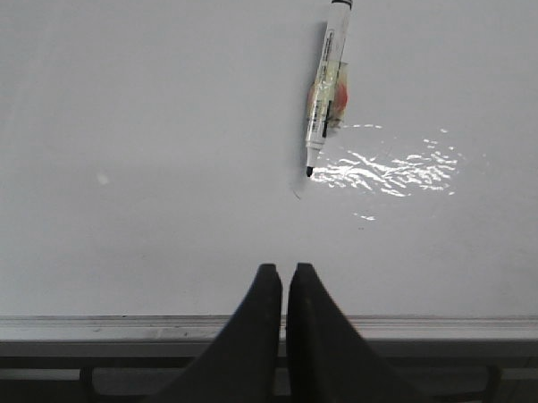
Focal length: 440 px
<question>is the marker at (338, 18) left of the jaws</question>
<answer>no</answer>
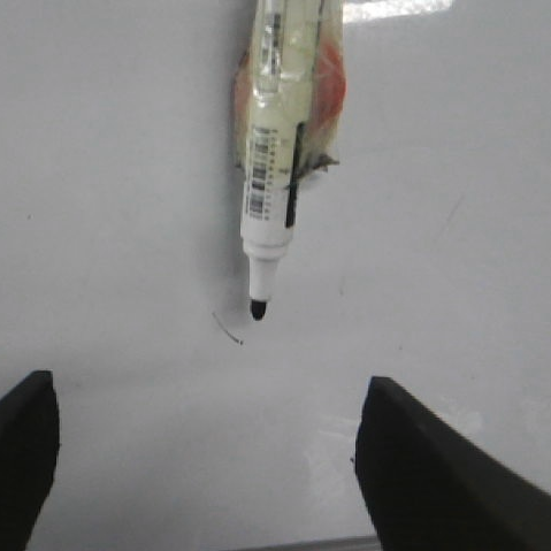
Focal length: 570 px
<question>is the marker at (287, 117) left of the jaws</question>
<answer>no</answer>
